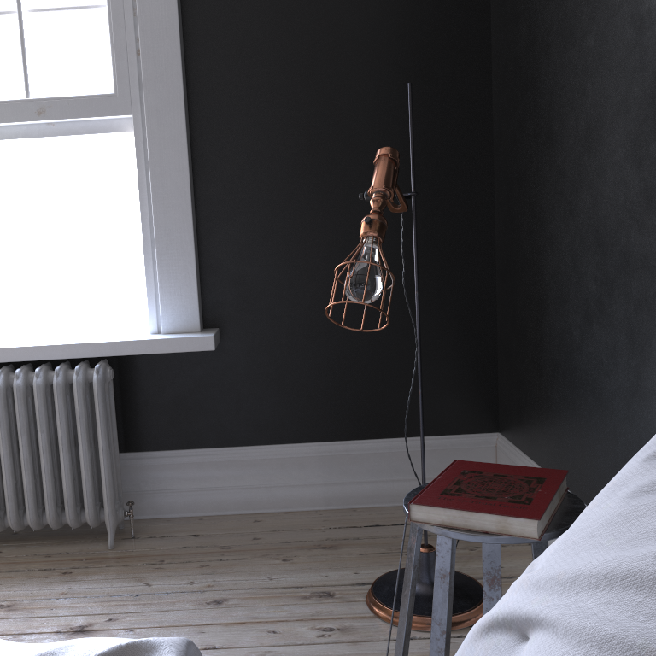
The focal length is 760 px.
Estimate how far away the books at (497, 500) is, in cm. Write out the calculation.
Edges: (421, 490), (558, 506)
Actual span ≈ 31.5 cm
Span in the image = √((558 - 421)² + (506 - 490)²) = 138 px
Distance from the camera = focal length · actual span / span in the image = 760 · 31.5 / 138 = 173.5 cm
